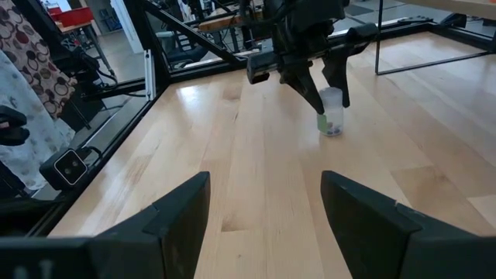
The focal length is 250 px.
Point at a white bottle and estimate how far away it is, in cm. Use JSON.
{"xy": [329, 120], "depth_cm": 34.3}
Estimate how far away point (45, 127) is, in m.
2.086
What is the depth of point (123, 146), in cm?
48.1
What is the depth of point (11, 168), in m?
1.773
